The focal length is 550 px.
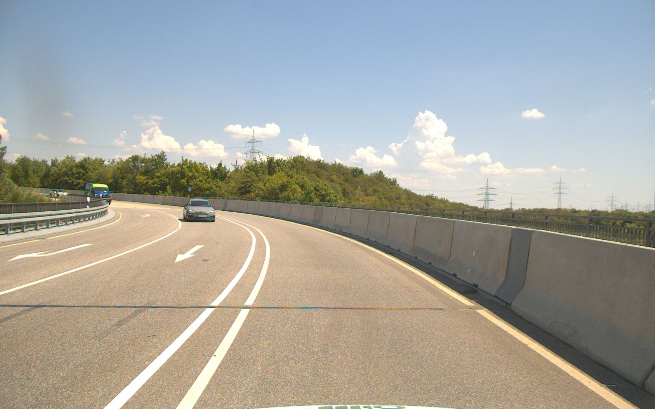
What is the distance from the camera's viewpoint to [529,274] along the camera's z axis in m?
8.29

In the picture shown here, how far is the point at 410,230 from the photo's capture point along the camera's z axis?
16673 millimetres

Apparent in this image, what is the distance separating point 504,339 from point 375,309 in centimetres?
228

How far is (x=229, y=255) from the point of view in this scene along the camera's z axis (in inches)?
612

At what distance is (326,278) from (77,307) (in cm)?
508

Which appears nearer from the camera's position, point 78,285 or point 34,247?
point 78,285

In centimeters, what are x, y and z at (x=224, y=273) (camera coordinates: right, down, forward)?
(-234, 148, 1187)

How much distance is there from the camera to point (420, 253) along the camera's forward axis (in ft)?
49.5

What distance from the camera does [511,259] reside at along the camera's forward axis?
9.12 meters

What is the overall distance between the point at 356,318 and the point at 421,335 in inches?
48.9

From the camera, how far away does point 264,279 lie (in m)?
11.1

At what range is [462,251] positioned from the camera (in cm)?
1180

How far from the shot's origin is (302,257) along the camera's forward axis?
51.2 feet

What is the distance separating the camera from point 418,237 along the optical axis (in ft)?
51.9

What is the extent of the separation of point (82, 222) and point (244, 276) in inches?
791

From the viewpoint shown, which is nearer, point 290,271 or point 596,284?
point 596,284

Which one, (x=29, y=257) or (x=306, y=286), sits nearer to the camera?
(x=306, y=286)

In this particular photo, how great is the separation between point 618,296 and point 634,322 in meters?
0.40

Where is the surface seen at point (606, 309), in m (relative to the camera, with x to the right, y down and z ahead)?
(2.96, 1.12, 5.97)

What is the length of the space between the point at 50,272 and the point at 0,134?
6458cm

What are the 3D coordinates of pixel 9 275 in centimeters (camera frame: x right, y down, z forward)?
(-657, 143, 1118)

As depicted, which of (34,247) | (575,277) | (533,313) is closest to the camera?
(575,277)

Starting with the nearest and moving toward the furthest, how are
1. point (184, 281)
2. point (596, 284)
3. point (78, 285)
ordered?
point (596, 284) < point (78, 285) < point (184, 281)
